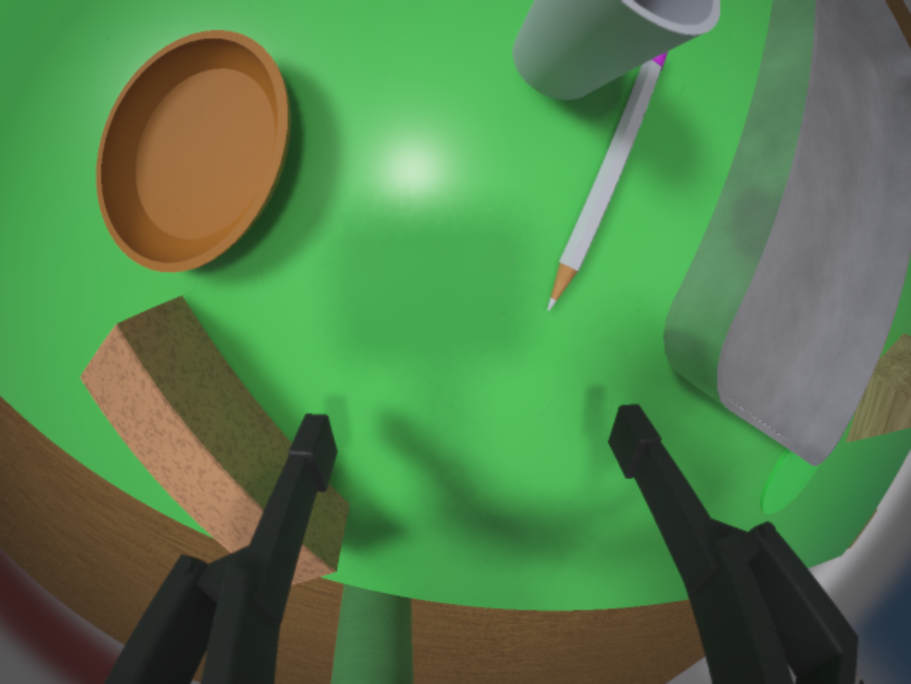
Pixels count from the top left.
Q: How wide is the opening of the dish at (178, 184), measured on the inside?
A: 81 mm.
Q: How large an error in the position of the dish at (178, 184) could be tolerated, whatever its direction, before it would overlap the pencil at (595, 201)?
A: 99 mm.
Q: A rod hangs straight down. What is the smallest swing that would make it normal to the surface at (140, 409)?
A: 0 degrees.
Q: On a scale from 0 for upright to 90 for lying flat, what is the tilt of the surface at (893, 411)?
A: 0 degrees.
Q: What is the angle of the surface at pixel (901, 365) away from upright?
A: 0 degrees.
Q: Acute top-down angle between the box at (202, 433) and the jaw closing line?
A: 60 degrees.
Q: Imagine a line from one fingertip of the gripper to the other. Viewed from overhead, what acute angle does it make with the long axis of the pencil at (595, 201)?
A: 66 degrees.
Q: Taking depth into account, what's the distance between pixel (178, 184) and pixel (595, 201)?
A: 156 mm.
